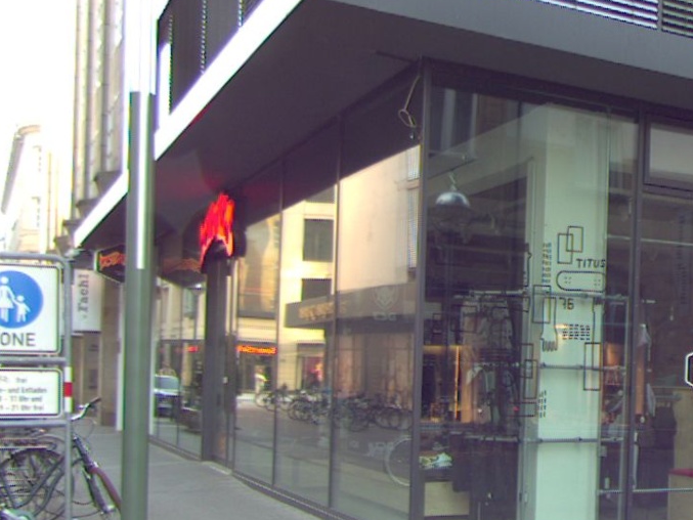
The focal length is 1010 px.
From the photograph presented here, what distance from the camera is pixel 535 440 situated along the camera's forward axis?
8767mm

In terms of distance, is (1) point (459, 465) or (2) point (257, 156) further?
(2) point (257, 156)

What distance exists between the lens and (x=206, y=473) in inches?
519

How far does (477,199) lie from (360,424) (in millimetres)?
16953

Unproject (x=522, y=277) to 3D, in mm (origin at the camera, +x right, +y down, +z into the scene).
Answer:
(1584, 143, 8974)

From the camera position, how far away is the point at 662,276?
20.7 meters

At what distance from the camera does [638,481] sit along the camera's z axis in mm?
10244

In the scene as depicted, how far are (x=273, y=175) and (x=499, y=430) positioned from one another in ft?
19.8

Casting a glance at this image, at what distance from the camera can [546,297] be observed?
29.2 ft

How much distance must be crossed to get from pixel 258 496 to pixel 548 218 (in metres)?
4.51

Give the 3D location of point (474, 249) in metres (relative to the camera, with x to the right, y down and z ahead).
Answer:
(2.47, -0.20, 19.30)

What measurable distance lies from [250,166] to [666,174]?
5899 millimetres

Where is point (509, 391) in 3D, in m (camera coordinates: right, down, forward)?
(1.58, 1.21, 9.62)

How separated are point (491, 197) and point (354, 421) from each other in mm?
16872

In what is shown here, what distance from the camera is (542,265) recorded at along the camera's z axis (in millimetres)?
8843

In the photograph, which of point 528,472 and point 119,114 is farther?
point 528,472

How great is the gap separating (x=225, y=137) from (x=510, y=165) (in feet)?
11.7

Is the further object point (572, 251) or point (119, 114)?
point (572, 251)

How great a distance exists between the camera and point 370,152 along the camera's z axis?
39.8 ft

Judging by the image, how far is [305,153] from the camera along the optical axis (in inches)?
485

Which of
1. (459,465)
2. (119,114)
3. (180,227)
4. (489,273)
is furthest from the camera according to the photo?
(489,273)

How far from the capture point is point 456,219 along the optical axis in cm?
1259

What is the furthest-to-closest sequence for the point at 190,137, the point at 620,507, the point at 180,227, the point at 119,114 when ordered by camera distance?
the point at 180,227 > the point at 190,137 > the point at 620,507 > the point at 119,114
